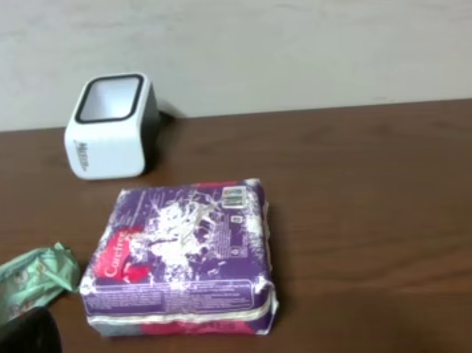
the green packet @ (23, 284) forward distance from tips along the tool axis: 196 millimeters
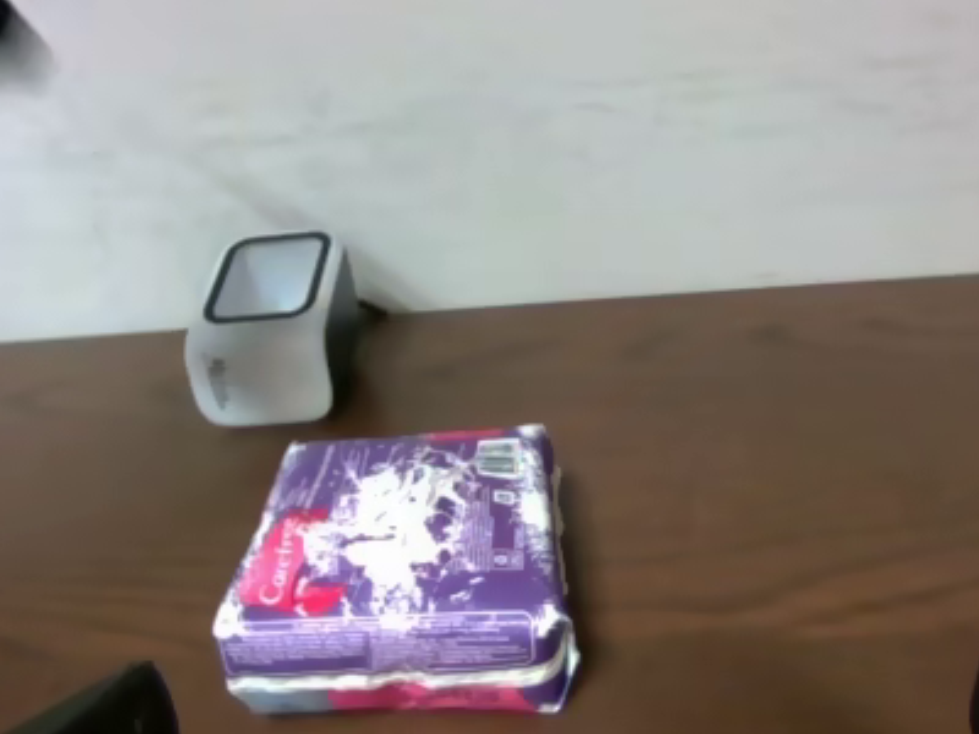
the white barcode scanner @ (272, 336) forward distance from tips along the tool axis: 378 millimeters
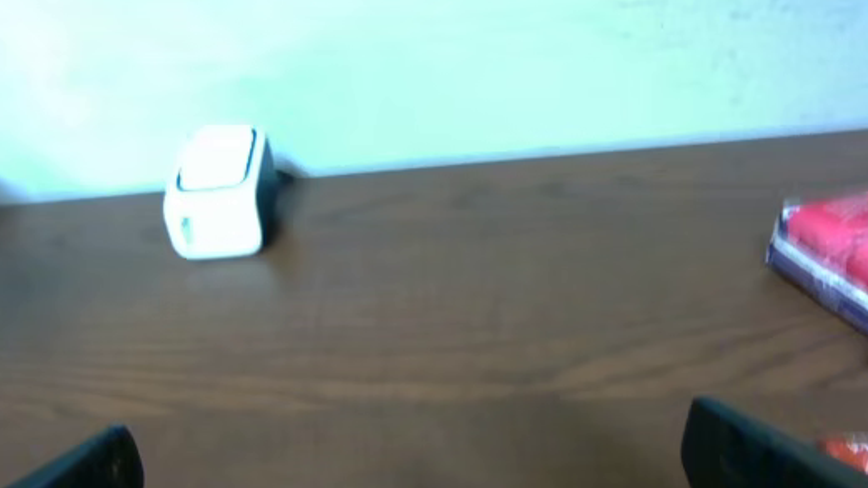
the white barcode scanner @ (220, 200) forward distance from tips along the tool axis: 398 millimeters
